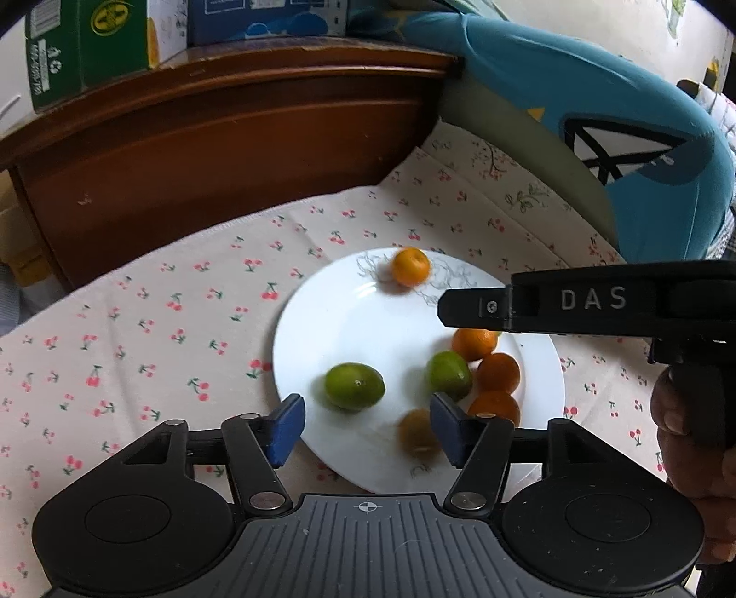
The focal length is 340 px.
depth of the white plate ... 24.7cm
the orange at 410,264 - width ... 2.9cm
